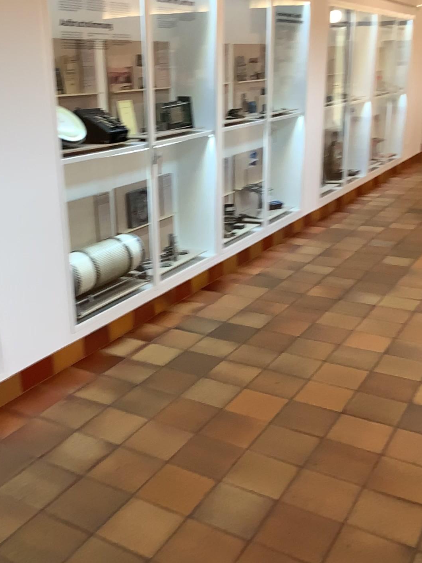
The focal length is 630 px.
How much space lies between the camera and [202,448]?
9.16ft

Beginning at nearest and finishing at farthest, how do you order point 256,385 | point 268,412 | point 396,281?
point 268,412, point 256,385, point 396,281

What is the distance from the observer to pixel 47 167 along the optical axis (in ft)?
10.7

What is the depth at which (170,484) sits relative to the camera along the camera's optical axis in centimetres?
255

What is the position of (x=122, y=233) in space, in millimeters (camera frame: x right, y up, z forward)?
(-613, 330, 4362)

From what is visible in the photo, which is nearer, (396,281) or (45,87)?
(45,87)

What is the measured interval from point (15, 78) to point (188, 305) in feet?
6.63

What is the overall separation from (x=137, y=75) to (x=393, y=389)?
2.64 meters

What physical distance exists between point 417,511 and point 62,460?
1432 mm

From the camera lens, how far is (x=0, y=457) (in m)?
2.72

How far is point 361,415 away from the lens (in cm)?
303

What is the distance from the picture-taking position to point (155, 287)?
439 cm

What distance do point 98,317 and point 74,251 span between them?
1.39ft

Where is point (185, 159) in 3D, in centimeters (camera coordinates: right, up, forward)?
(-20, 95, 489)

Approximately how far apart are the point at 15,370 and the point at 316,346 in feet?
5.62

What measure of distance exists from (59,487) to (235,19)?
12.1 ft

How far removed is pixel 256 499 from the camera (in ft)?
8.08

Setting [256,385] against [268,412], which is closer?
[268,412]

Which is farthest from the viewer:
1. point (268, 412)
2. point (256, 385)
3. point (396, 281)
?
point (396, 281)

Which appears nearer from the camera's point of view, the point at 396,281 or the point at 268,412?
the point at 268,412

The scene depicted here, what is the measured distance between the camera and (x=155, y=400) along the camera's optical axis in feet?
10.5

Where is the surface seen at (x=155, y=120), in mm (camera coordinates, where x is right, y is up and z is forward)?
(-393, 1139, 4451)

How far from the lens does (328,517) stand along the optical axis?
2365 mm
